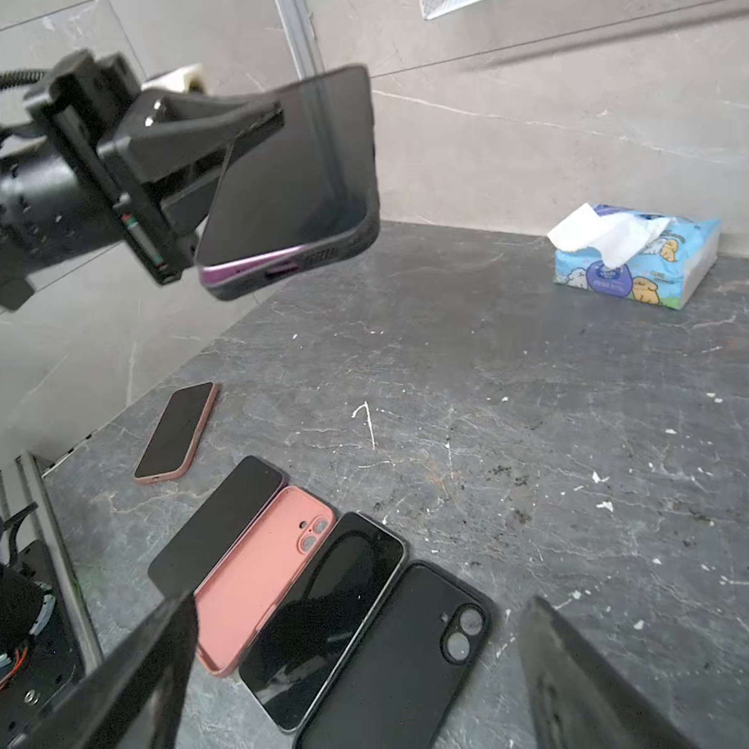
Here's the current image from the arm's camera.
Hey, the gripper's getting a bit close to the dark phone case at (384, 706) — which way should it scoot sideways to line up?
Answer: Right.
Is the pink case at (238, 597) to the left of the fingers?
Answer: Yep.
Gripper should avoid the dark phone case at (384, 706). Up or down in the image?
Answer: Up.
